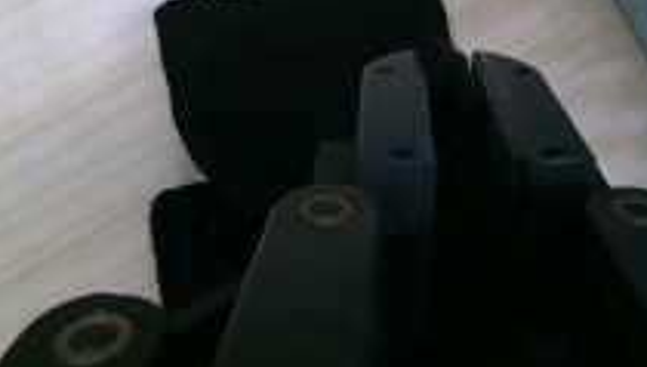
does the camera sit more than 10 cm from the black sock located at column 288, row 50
yes
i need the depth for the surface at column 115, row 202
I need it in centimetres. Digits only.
17.2
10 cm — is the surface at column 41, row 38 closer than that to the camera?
no
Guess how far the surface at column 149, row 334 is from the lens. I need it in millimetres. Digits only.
63
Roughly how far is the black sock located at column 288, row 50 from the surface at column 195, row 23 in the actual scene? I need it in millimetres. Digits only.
24
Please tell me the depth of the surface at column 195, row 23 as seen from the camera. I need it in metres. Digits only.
0.168
